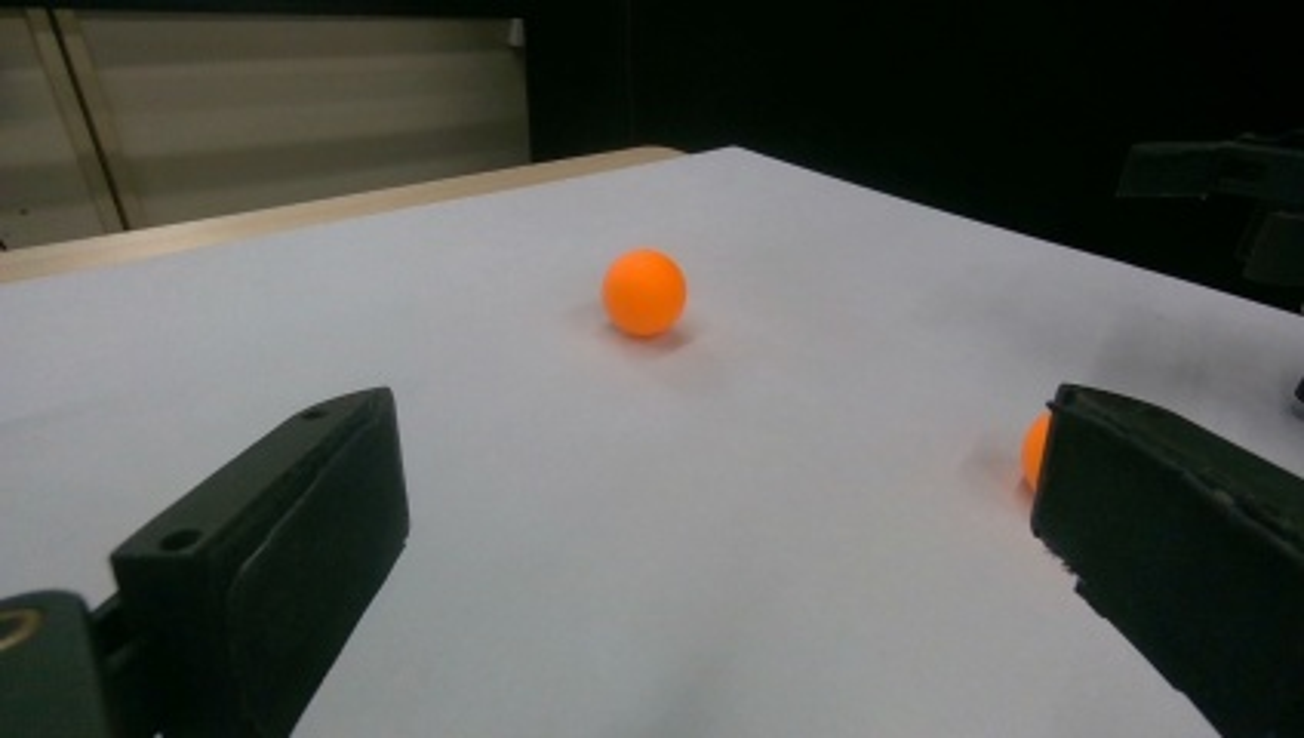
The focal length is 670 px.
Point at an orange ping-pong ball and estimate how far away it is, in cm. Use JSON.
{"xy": [644, 287], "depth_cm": 30.0}
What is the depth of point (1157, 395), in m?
0.323
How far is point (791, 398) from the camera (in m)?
0.290
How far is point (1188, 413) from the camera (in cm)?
31.1
